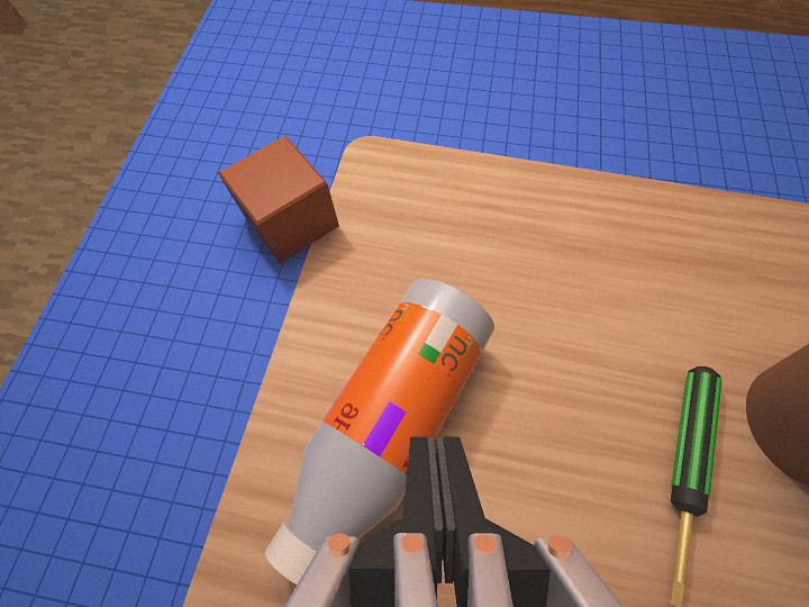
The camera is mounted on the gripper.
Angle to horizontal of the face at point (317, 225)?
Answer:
around 90 degrees
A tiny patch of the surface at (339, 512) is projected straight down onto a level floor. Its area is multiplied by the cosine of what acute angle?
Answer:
around 29 degrees
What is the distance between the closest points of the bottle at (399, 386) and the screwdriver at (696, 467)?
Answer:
around 4 in
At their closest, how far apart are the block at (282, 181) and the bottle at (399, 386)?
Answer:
around 3 in
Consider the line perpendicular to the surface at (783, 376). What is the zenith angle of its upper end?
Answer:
around 81 degrees
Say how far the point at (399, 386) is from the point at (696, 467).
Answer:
around 6 in
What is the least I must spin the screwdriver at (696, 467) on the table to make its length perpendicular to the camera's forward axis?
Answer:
around 69 degrees
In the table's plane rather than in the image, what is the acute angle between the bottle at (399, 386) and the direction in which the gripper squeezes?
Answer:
around 59 degrees
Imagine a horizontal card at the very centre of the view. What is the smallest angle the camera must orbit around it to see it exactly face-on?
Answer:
around 24 degrees
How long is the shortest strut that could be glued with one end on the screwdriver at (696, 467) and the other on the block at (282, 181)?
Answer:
around 8 in
